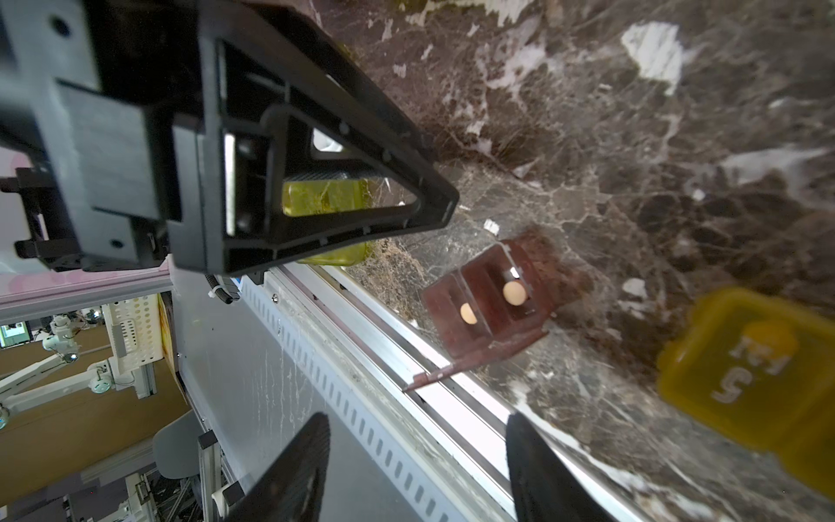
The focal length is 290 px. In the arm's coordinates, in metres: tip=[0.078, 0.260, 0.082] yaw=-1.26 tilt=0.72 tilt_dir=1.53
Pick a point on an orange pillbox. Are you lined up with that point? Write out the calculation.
Orange pillbox: pixel (745, 366)
Going straight down, the gripper lands at: (509, 338)
Gap right in the picture ≈ 0.075 m
Gap up in the picture ≈ 0.025 m (as if seen from straight overhead; perspective puts the point's pixel below the landing spot)
Picture right, in the arm's axes = (cos(yaw), sin(yaw)) = (cos(-1.26), sin(-1.26)) = (0.306, -0.952)
Picture up, in the arm's axes = (-sin(yaw), cos(yaw)) = (0.952, 0.306)
Move = gap right * picture right + gap up * picture up = 0.075 * (0.306, -0.952) + 0.025 * (0.952, 0.306) = (0.047, -0.064) m
Target = tip + move = (0.078, 0.260) + (0.047, -0.064) = (0.125, 0.196) m
Distance to move = sqrt(0.047^2 + (-0.064)^2) = 0.079 m
Lined up (within 0.02 m)? 0.079 >= 0.02, so no
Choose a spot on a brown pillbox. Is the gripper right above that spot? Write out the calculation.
Brown pillbox: pixel (492, 298)
Going straight down, the gripper lands at: (509, 338)
Gap right in the picture ≈ -0.004 m
Gap up in the picture ≈ 0.024 m
Picture right, in the arm's axes = (cos(yaw), sin(yaw)) = (cos(-1.26), sin(-1.26)) = (0.306, -0.952)
Picture up, in the arm's axes = (-sin(yaw), cos(yaw)) = (0.952, 0.306)
Move = gap right * picture right + gap up * picture up = -0.004 * (0.306, -0.952) + 0.024 * (0.952, 0.306) = (0.022, 0.011) m
Target = tip + move = (0.078, 0.260) + (0.022, 0.011) = (0.100, 0.271) m
Distance to move = sqrt(0.022^2 + 0.011^2) = 0.025 m
Lined up (within 0.02 m)? 0.025 >= 0.02, so no
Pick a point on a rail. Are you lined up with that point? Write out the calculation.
Rail: pixel (407, 344)
Going straight down, the gripper lands at: (509, 338)
Gap right in the picture ≈ -0.072 m
Gap up in the picture ≈ -0.028 m
Picture right, in the arm's axes = (cos(yaw), sin(yaw)) = (cos(-1.26), sin(-1.26)) = (0.306, -0.952)
Picture up, in the arm's axes = (-sin(yaw), cos(yaw)) = (0.952, 0.306)
Move = gap right * picture right + gap up * picture up = -0.072 * (0.306, -0.952) + (-0.028) * (0.952, 0.306) = (-0.049, 0.060) m
Target = tip + move = (0.078, 0.260) + (-0.049, 0.060) = (0.029, 0.320) m
Distance to move = sqrt((-0.049)^2 + 0.060^2) = 0.077 m
Lined up (within 0.02 m)? 0.077 >= 0.02, so no
